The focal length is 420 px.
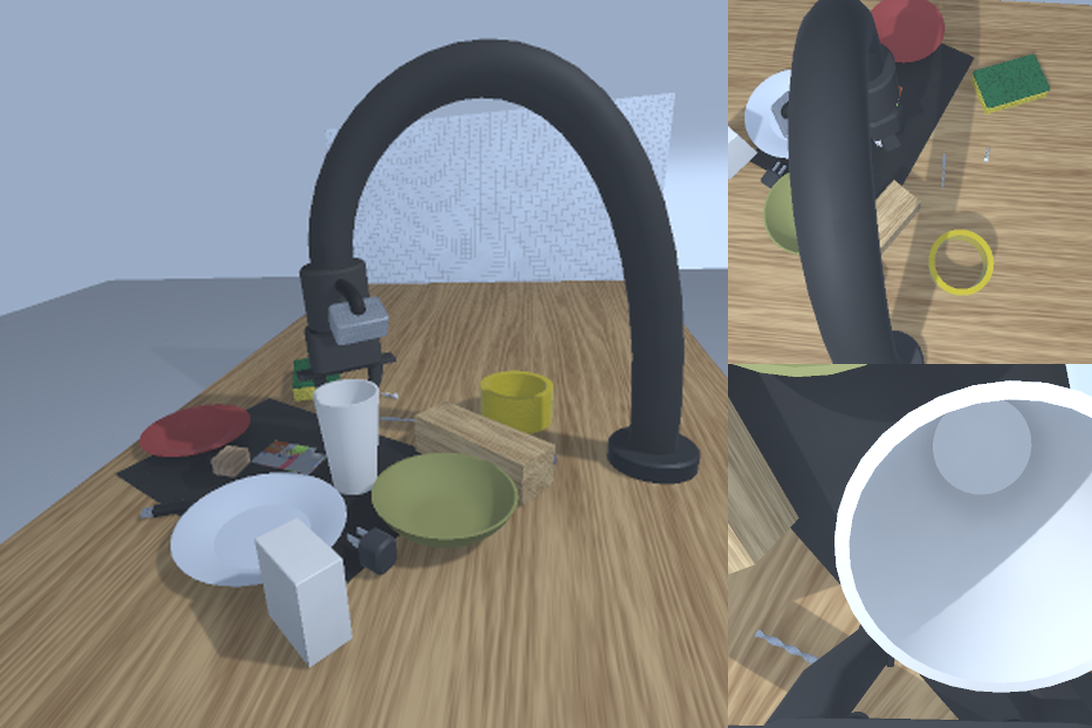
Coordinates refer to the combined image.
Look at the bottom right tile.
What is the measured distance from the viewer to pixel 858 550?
0.305ft

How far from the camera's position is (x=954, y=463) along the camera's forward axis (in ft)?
0.608

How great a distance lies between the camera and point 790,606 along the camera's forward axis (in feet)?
0.775

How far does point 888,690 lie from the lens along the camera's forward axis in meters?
0.255

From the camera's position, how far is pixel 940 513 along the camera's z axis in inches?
6.34

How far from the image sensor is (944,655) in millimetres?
103

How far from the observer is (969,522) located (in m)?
0.166
